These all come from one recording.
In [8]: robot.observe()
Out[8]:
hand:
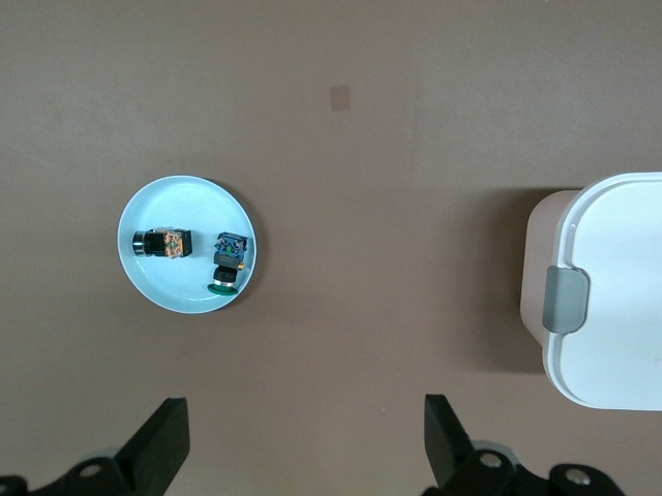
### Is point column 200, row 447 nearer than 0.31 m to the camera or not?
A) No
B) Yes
A) No

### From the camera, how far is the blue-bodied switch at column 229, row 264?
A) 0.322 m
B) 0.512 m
B) 0.512 m

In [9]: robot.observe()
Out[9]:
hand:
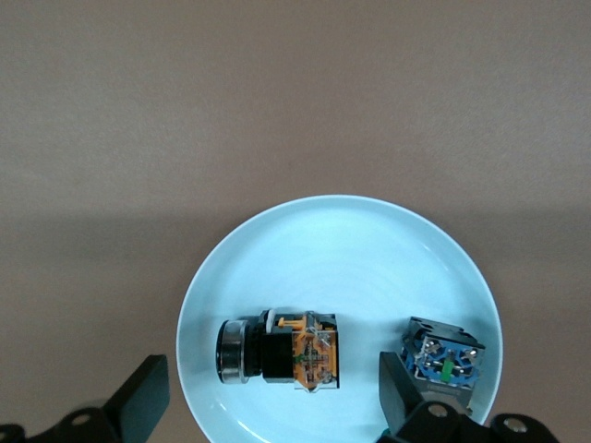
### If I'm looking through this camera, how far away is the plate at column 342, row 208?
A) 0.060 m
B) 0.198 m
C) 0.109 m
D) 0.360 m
B) 0.198 m

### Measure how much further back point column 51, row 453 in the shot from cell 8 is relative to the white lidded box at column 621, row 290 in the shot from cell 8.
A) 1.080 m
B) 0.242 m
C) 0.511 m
B) 0.242 m

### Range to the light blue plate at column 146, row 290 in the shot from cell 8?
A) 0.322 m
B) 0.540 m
B) 0.540 m

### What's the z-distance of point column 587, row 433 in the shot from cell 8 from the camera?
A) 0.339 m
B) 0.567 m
B) 0.567 m

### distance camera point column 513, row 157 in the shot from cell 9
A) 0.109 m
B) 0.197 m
B) 0.197 m

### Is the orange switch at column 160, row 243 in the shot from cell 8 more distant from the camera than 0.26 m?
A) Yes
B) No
A) Yes

